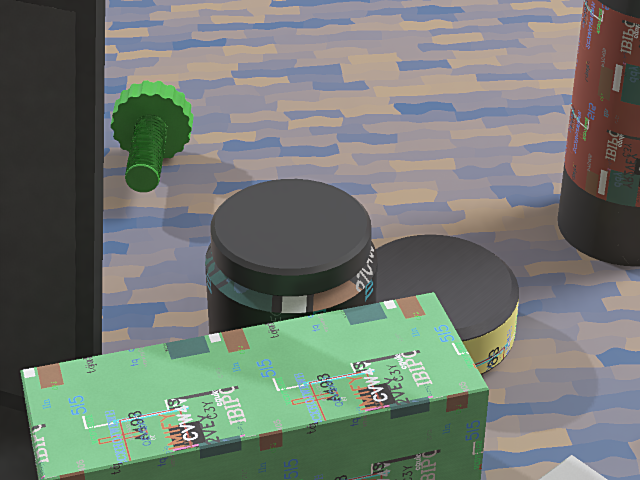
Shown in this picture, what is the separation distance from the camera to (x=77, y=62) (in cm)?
60.8

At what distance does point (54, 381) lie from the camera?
0.580 m

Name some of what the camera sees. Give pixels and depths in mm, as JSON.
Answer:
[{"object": "bolt", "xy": [150, 130], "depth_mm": 851}]

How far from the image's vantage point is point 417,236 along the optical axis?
30.20 inches

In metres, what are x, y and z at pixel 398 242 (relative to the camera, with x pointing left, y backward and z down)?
(-0.041, -0.763, 0.001)

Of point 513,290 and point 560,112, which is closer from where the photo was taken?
point 513,290

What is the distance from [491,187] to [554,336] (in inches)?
5.33

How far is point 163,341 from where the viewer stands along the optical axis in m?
0.754

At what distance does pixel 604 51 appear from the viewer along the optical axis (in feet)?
2.427

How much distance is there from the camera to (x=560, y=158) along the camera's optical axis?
889 millimetres

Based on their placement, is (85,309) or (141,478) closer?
(141,478)

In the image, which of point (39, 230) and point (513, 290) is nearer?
point (39, 230)

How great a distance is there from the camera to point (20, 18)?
1.997 feet

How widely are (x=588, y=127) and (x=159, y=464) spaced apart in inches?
13.05

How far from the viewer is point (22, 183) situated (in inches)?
25.26

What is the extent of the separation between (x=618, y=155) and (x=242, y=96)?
0.910ft

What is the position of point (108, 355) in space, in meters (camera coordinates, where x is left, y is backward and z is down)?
(0.085, -0.592, 0.047)

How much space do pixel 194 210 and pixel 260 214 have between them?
20.3cm
